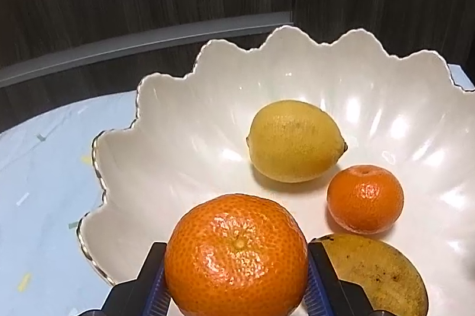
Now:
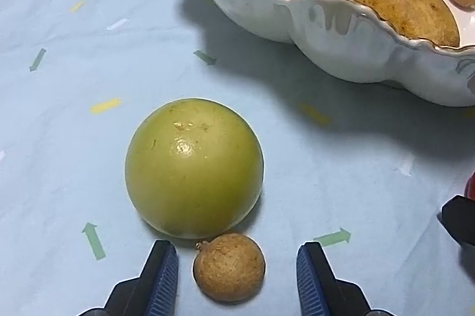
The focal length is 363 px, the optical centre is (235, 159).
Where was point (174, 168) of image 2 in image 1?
out of view
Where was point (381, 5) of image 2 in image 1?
hidden
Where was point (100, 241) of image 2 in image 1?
out of view
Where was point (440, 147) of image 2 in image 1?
out of view
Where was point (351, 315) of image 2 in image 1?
on the gripper
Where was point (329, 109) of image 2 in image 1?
out of view
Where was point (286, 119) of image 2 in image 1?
out of view
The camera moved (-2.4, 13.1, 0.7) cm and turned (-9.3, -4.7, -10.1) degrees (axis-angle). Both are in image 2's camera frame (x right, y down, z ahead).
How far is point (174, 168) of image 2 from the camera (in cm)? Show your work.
In image 1: out of view, so can't triangulate
Depth by eye: about 10.5 cm
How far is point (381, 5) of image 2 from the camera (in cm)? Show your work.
In image 1: hidden, so can't triangulate
Depth by eye: about 16.6 cm
